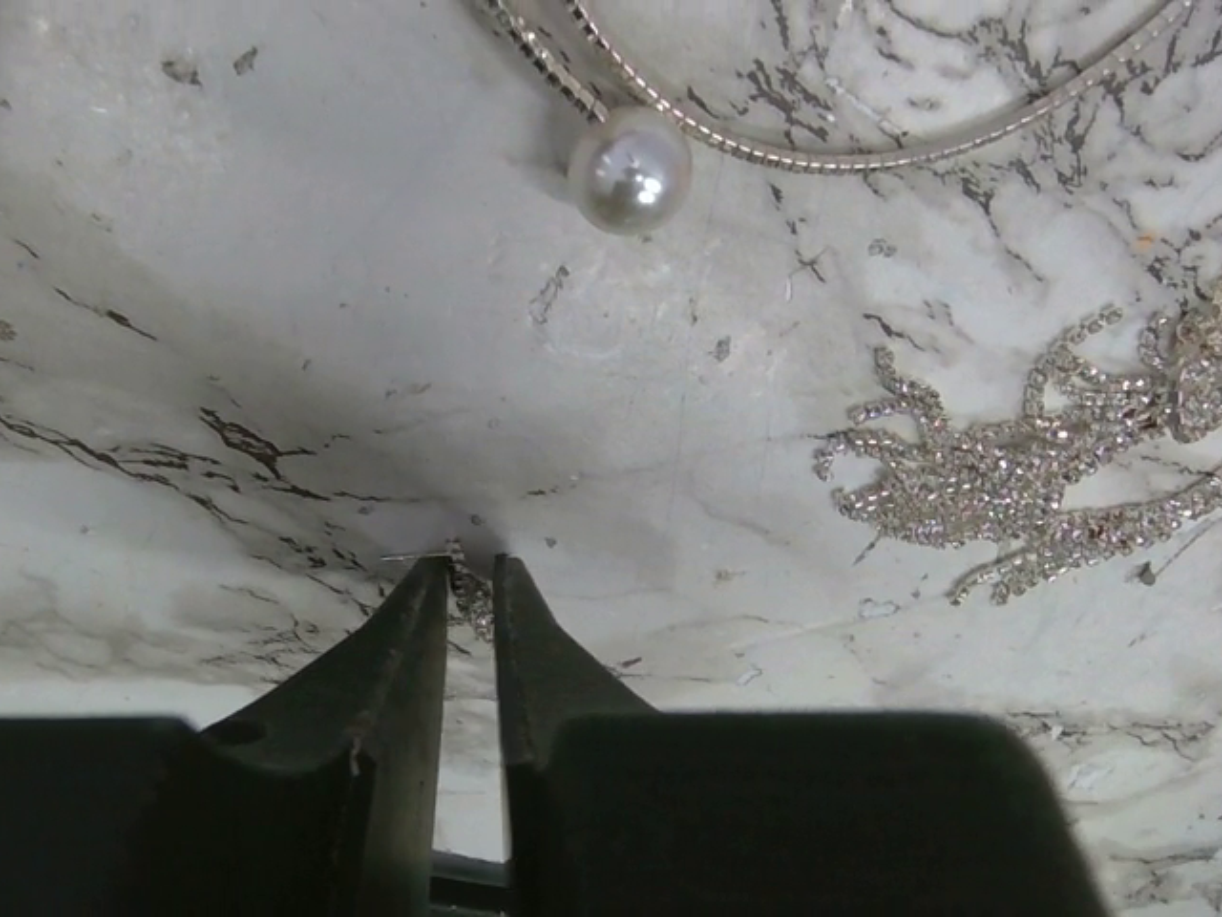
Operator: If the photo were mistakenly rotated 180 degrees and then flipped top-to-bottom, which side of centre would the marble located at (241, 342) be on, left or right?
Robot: right
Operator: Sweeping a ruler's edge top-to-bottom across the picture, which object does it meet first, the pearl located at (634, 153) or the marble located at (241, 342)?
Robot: the pearl
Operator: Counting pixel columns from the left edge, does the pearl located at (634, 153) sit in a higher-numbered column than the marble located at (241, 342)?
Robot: yes
